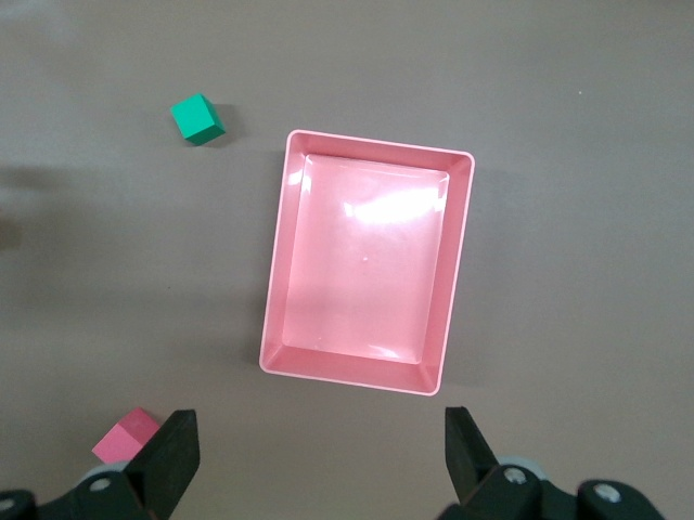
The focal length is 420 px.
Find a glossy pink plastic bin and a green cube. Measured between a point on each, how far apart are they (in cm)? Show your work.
Glossy pink plastic bin: at (374, 210), depth ≈ 63.1 cm
Green cube: at (196, 118), depth ≈ 58.5 cm
Gap in the image plane ≈ 28.1 cm
Depth gap = 63.1 − 58.5 = 4.6 cm
Total distance = √(gap in the image plane² + depth gap²) = √(28.1² + 4.6²) = 28.5 cm
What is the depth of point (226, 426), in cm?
66.6
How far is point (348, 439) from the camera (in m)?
0.660
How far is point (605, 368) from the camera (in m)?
0.637
